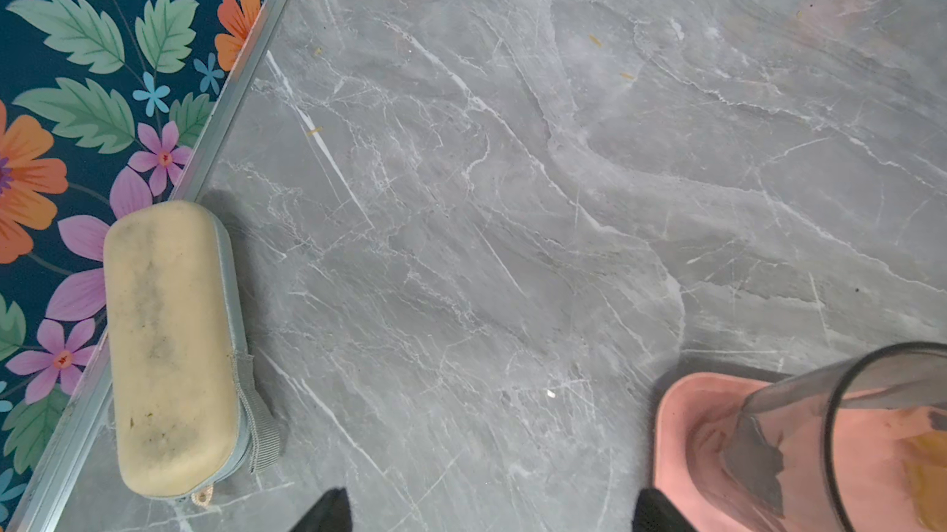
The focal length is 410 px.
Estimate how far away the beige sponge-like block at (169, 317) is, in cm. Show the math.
Real size ≈ 17.4 cm
Opposite edges: (160, 203), (185, 493)
Apparent size = sqrt((185 - 160)^2 + (493 - 203)^2) = 291 px
Depth = focal length * real size / apparent size = 410 * 17.4 / 291 = 24.5 cm
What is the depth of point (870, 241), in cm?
30.5
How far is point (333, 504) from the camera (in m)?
0.088
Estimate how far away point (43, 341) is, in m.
0.310
